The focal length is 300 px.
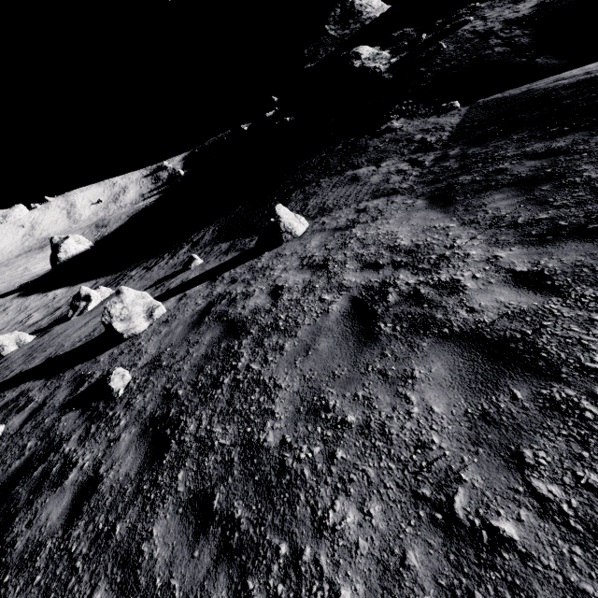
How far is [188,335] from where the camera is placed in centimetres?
616

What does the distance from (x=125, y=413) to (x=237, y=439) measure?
8.67 ft

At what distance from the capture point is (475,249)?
4320 millimetres

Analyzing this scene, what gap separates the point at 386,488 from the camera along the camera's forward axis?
7.32ft

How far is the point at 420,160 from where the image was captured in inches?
408

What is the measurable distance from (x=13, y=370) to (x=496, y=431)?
1350 cm

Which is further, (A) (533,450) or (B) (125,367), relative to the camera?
(B) (125,367)

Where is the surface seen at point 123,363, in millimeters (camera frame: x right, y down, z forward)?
(-3804, 1390, 6492)

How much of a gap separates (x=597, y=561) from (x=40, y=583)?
454 centimetres

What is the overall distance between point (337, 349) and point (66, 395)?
624 cm

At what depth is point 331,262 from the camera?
615 cm

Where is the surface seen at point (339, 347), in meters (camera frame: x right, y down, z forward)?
(0.51, 0.60, 3.73)

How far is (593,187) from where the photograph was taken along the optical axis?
4156mm

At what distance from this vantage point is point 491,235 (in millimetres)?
4461

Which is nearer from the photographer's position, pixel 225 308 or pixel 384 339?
pixel 384 339

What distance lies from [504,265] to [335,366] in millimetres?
2465

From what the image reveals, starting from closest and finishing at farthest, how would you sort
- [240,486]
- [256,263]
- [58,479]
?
[240,486], [58,479], [256,263]

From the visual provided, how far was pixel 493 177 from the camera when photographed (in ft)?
20.0

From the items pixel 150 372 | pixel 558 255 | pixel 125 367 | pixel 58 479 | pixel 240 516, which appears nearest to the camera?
pixel 240 516

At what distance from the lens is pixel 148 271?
17.3 metres

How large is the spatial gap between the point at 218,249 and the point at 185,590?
40.6ft

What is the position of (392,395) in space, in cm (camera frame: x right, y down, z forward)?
(89, 92, 284)
